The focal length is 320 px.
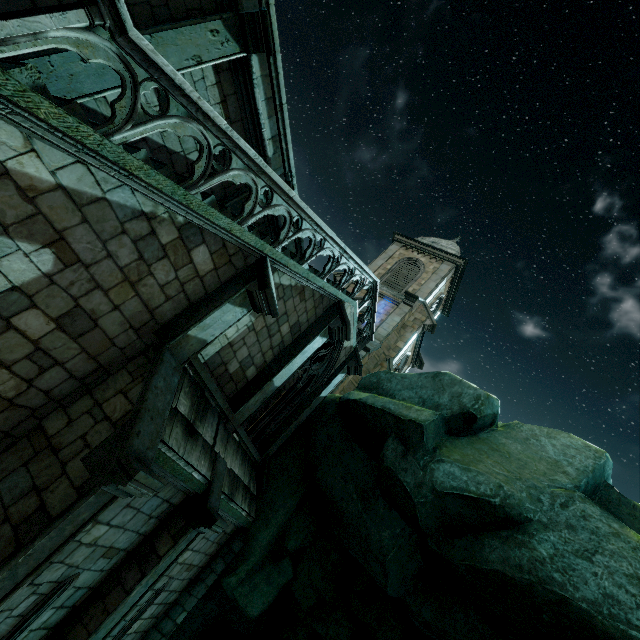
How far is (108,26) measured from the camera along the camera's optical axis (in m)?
3.13

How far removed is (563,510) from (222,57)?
1093 centimetres

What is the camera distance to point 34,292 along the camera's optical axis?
12.5 ft

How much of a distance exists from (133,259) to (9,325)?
1.57 meters

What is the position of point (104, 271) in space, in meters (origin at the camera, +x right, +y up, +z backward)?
(-2.89, 0.65, -4.29)

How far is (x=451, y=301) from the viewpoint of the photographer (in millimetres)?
25156

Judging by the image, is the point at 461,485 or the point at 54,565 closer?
the point at 54,565

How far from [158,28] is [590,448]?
11.9 metres

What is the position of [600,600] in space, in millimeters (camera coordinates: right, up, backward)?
(4314, -4314, -4922)

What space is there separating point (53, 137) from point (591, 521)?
9704 millimetres

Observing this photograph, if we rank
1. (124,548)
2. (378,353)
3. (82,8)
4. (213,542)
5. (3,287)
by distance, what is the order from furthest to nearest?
(378,353) → (213,542) → (124,548) → (3,287) → (82,8)

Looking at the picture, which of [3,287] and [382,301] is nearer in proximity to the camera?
[3,287]

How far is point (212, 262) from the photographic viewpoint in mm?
5594

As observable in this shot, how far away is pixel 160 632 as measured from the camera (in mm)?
8266

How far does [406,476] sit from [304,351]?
13.1 ft

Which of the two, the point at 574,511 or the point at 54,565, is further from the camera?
the point at 574,511

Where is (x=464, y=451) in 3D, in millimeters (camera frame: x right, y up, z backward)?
(3415, -3108, -7562)

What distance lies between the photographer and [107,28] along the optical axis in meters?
3.15

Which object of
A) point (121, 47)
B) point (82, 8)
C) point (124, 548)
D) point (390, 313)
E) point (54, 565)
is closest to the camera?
point (82, 8)

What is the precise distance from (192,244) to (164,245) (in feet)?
1.51

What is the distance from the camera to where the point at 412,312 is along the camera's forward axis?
19.6m

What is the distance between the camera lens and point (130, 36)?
10.6ft

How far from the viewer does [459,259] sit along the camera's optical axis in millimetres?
22328
